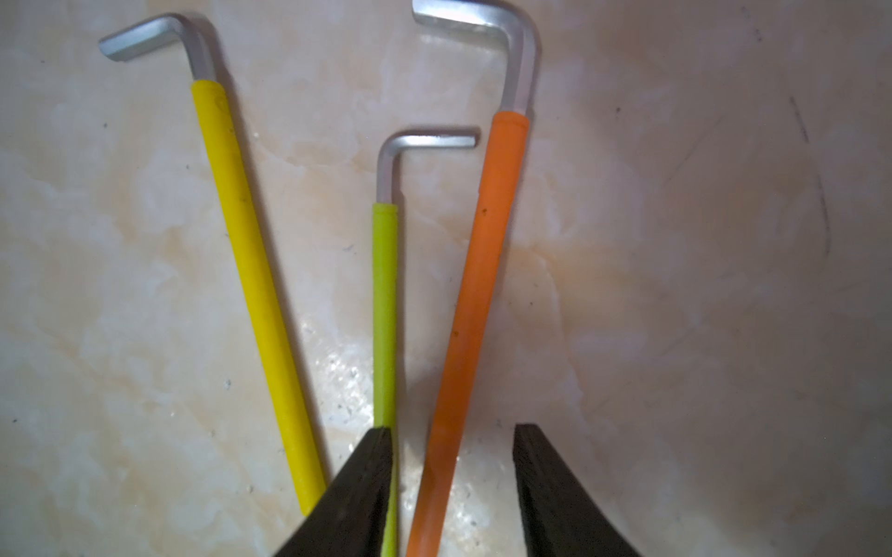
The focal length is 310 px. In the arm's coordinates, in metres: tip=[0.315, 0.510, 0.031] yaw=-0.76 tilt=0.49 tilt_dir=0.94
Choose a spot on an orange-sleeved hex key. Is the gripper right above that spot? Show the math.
Orange-sleeved hex key: at (506, 24)
Going straight down, the gripper lands at: (448, 447)
Error right in the picture ~ 0.017 m
Error up in the picture ~ 0.126 m
Picture right, in the arm's axes = (cos(yaw), sin(yaw)) = (cos(-0.76), sin(-0.76)) = (0.725, -0.689)
Picture up, in the arm's axes = (-sin(yaw), cos(yaw)) = (0.689, 0.725)
Move = error right * picture right + error up * picture up = 0.017 * (0.725, -0.689) + 0.126 * (0.689, 0.725) = (0.099, 0.080) m
Goal = tip + move = (0.315, 0.510) + (0.099, 0.080) = (0.414, 0.590) m
Distance to move = sqrt(0.099**2 + 0.080**2) = 0.127 m
Lined up (within 0.02 m)? 0.127 >= 0.02, so no
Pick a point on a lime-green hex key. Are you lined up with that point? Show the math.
Lime-green hex key: at (423, 136)
Going straight down, the gripper lands at: (448, 447)
Error right in the picture ~ -0.010 m
Error up in the picture ~ 0.093 m
Picture right, in the arm's axes = (cos(yaw), sin(yaw)) = (cos(-0.76), sin(-0.76)) = (0.725, -0.689)
Picture up, in the arm's axes = (-sin(yaw), cos(yaw)) = (0.689, 0.725)
Move = error right * picture right + error up * picture up = -0.010 * (0.725, -0.689) + 0.093 * (0.689, 0.725) = (0.057, 0.074) m
Goal = tip + move = (0.315, 0.510) + (0.057, 0.074) = (0.372, 0.584) m
Distance to move = sqrt(0.057**2 + 0.074**2) = 0.093 m
Lined up (within 0.02 m)? 0.093 >= 0.02, so no
